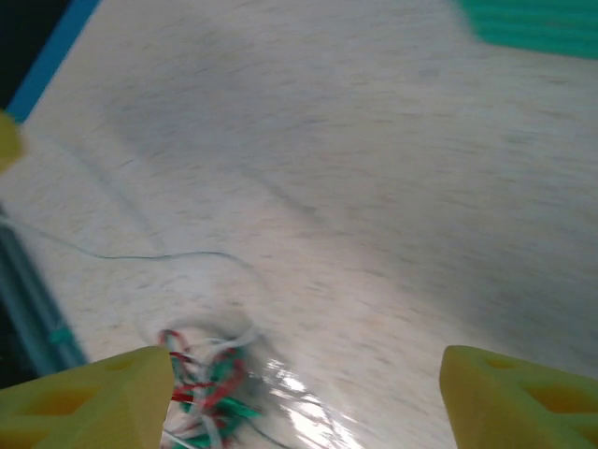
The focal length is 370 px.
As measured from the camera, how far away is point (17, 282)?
13.63 inches

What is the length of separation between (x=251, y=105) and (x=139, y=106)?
127 millimetres

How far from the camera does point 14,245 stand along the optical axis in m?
0.364

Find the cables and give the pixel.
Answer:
(210, 383)

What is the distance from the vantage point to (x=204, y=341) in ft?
0.766

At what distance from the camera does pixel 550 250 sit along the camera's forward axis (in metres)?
0.163

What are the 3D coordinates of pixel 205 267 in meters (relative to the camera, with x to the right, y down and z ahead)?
(-0.065, 0.027, 0.248)

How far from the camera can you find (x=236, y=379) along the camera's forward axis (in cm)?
20.5

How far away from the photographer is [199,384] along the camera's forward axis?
0.664ft

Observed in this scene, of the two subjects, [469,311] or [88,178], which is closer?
[469,311]

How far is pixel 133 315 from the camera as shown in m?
0.267

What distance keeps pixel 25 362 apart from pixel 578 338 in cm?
38.9

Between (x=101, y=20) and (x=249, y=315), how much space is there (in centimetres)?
37.9

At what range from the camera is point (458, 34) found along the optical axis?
0.207m

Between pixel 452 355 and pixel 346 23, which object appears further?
pixel 346 23

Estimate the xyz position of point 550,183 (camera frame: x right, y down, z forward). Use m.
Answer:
(0.117, -0.021, 0.169)

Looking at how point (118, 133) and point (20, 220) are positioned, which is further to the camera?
point (20, 220)

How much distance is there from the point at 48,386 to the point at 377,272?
15.4 centimetres
